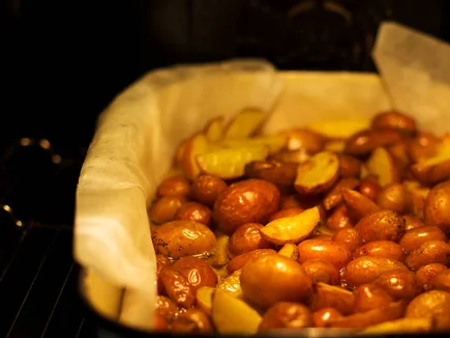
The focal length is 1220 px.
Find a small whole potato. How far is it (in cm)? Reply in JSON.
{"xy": [274, 281], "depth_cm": 71.4}
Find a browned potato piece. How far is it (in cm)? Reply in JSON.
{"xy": [370, 316], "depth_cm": 70.0}
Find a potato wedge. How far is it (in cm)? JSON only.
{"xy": [400, 327], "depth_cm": 68.4}
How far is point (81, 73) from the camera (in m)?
0.945
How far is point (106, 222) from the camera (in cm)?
71.7
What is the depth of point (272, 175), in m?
0.845
